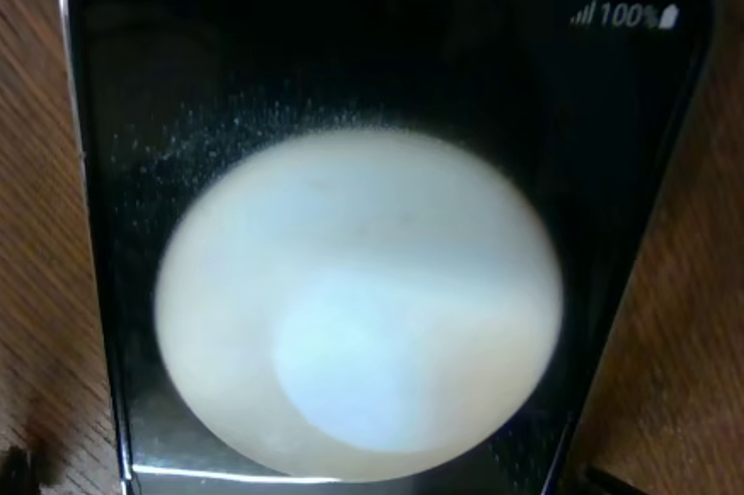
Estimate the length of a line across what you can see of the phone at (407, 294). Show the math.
True span ≈ 8.0 cm
Opposite edges: (99, 294), (620, 294)
Apparent span = 620 − 99 = 521 px
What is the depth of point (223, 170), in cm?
7.4
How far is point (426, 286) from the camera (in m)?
0.077
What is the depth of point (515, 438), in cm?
9.5
